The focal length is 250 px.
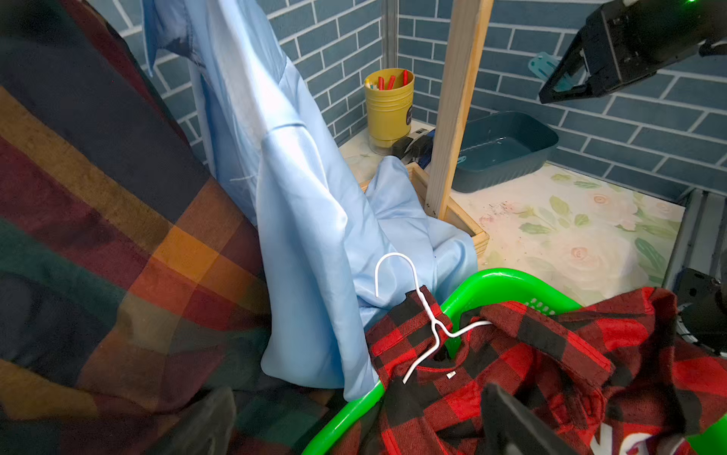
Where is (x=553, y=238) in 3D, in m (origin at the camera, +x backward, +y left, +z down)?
(-0.478, -0.371, -0.007)

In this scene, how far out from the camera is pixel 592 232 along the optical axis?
47.7 centimetres

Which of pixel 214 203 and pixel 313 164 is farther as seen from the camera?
pixel 214 203

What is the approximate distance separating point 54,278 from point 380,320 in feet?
0.917

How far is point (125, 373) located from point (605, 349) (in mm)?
437

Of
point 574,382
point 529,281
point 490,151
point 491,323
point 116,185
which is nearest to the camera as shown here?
point 116,185

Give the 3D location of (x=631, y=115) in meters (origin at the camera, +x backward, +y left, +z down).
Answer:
(-0.503, -0.546, -0.236)

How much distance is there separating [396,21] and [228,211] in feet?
2.366

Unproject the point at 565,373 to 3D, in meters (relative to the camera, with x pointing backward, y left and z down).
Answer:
(-0.240, -0.199, 0.116)

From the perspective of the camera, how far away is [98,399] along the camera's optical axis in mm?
159

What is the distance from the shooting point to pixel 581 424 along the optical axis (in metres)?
0.210

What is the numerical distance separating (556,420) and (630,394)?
3.23 inches

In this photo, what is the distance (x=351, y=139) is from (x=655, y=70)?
60.5 cm

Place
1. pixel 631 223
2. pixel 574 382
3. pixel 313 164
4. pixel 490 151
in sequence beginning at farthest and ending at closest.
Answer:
pixel 490 151
pixel 631 223
pixel 574 382
pixel 313 164

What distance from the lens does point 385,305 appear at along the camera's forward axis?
0.348 m

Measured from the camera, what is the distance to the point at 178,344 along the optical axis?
0.223 m

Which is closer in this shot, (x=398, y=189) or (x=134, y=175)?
(x=134, y=175)

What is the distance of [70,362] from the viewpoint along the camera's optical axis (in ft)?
0.507

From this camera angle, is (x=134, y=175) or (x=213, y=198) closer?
(x=134, y=175)

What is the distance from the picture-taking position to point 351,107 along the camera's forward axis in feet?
2.479

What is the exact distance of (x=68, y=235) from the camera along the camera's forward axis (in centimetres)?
16.6

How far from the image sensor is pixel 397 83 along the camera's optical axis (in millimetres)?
625

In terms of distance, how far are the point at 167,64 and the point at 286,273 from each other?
0.472 m
